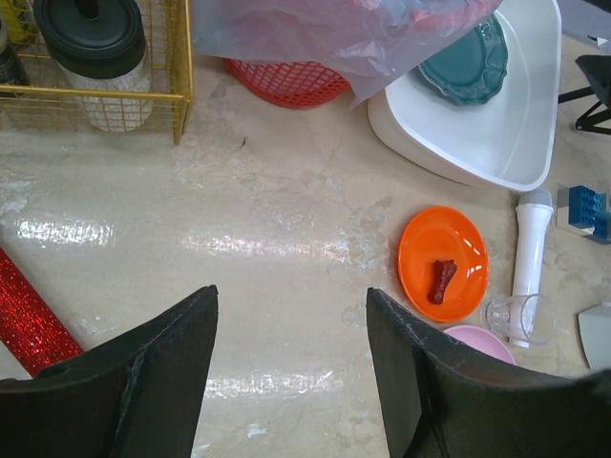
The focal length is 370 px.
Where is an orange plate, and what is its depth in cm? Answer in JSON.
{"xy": [440, 234], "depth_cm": 50.6}
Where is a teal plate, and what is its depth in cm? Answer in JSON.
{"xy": [468, 71], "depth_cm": 56.3}
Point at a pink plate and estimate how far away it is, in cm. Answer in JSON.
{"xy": [480, 339], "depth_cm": 49.9}
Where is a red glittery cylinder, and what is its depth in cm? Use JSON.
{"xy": [32, 333], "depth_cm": 29.2}
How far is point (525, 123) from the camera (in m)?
0.56
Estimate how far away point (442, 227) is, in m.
0.51
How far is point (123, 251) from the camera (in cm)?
36.0
